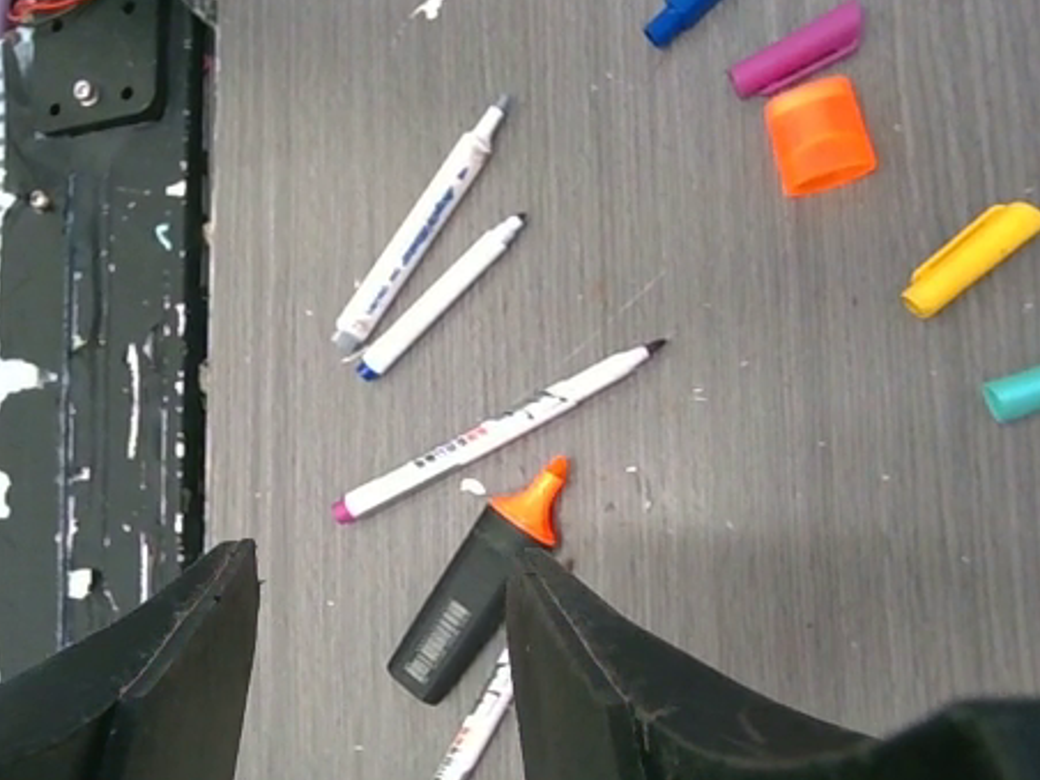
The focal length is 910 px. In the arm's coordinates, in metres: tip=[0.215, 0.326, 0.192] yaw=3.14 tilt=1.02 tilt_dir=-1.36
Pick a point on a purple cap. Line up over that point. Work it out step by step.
Purple cap: at (831, 37)
Going straight down, the gripper lands at: (556, 560)
Gap right in the image ≈ 0.097 m
Gap up in the image ≈ 0.167 m
Image right, in the arm's axes = (cos(yaw), sin(yaw)) = (cos(3.14), sin(3.14)) = (-1.000, 0.002)
Image up, in the arm's axes = (-sin(yaw), cos(yaw)) = (-0.002, -1.000)
Move = gap right · image right + gap up · image up = 0.097 · (-1.000, 0.002) + 0.167 · (-0.002, -1.000) = (-0.097, -0.167) m
New position = tip + move = (0.215, 0.326) + (-0.097, -0.167) = (0.118, 0.159) m
Length of the move = √((-0.097)² + (-0.167)²) = 0.193 m
Already lined up (within 0.02 m)? 0.193 ≥ 0.02, so no
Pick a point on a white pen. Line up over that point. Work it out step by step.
White pen: at (468, 157)
Going straight down, the gripper lands at: (556, 560)
Gap right in the image ≈ -0.026 m
Gap up in the image ≈ 0.149 m
Image right, in the arm's axes = (cos(yaw), sin(yaw)) = (cos(3.14), sin(3.14)) = (-1.000, 0.002)
Image up, in the arm's axes = (-sin(yaw), cos(yaw)) = (-0.002, -1.000)
Move = gap right · image right + gap up · image up = -0.026 · (-1.000, 0.002) + 0.149 · (-0.002, -1.000) = (0.026, -0.149) m
New position = tip + move = (0.215, 0.326) + (0.026, -0.149) = (0.241, 0.177) m
Length of the move = √(0.026² + (-0.149)²) = 0.151 m
Already lined up (within 0.02 m)? 0.151 ≥ 0.02, so no
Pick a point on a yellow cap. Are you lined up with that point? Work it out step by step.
Yellow cap: at (1015, 222)
Going straight down, the gripper lands at: (556, 560)
Gap right in the image ≈ 0.143 m
Gap up in the image ≈ 0.099 m
Image right, in the arm's axes = (cos(yaw), sin(yaw)) = (cos(3.14), sin(3.14)) = (-1.000, 0.002)
Image up, in the arm's axes = (-sin(yaw), cos(yaw)) = (-0.002, -1.000)
Move = gap right · image right + gap up · image up = 0.143 · (-1.000, 0.002) + 0.099 · (-0.002, -1.000) = (-0.143, -0.099) m
New position = tip + move = (0.215, 0.326) + (-0.143, -0.099) = (0.072, 0.227) m
Length of the move = √((-0.143)² + (-0.099)²) = 0.174 m
Lined up (within 0.02 m)? 0.174 ≥ 0.02, so no
